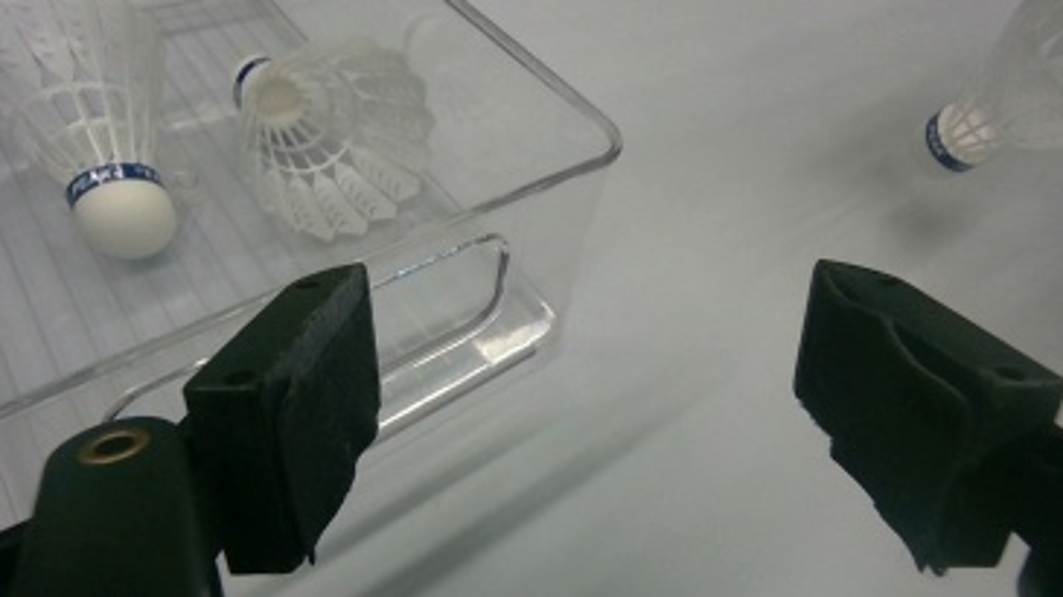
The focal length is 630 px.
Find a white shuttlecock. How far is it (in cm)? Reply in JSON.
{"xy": [45, 48], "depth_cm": 18.1}
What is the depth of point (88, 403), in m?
0.101
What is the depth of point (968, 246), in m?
0.268
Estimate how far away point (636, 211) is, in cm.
25.2
